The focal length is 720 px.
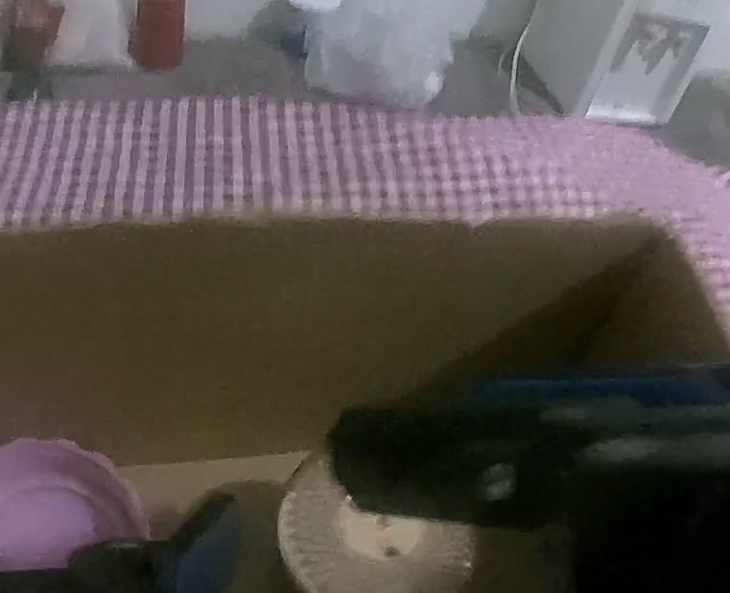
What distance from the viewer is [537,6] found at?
1.28 meters

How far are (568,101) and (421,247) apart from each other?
3.888ft

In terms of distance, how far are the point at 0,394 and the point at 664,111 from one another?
135.5 cm

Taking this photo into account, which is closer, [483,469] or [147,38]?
[483,469]

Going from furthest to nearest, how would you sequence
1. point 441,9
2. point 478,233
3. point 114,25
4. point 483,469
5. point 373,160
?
point 441,9, point 114,25, point 373,160, point 478,233, point 483,469

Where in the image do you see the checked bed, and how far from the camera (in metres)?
(281, 156), 0.372 metres

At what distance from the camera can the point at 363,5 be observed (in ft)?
4.00

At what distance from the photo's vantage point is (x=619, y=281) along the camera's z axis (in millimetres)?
195

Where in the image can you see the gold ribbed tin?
(377, 561)

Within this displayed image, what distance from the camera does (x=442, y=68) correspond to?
50.18 inches

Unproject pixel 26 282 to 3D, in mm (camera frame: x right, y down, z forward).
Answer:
(-80, -4, 156)

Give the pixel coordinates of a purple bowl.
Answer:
(30, 523)

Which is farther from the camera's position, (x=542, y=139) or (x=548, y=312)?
(x=542, y=139)

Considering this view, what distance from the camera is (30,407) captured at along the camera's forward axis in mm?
190

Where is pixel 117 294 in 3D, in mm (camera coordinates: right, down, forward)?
(-60, -1, 166)

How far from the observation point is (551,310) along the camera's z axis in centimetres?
20.0

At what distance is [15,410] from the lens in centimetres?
18.9

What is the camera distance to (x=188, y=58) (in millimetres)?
1213

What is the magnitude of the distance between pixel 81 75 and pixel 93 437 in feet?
3.63

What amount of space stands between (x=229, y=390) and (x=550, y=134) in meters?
0.30
